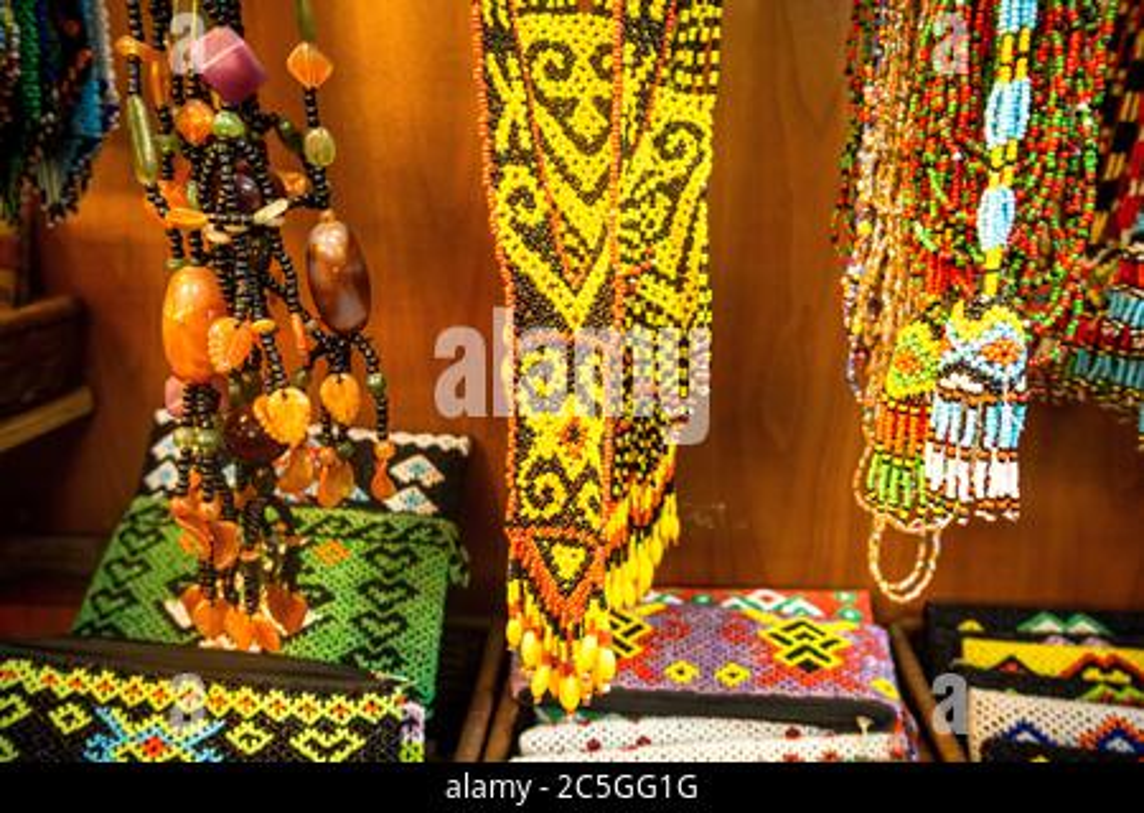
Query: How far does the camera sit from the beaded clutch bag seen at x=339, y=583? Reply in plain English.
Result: The beaded clutch bag seen at x=339, y=583 appears at a camera distance of 0.56m.
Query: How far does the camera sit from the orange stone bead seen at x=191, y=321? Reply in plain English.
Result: The orange stone bead seen at x=191, y=321 appears at a camera distance of 0.42m.
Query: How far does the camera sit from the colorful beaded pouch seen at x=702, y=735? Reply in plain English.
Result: The colorful beaded pouch seen at x=702, y=735 appears at a camera distance of 0.54m.
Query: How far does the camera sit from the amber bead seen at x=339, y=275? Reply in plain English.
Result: The amber bead seen at x=339, y=275 appears at a camera distance of 0.42m.
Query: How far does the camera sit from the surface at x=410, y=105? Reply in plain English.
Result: The surface at x=410, y=105 appears at a camera distance of 0.56m.
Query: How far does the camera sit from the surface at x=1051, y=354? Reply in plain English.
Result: The surface at x=1051, y=354 appears at a camera distance of 0.50m.
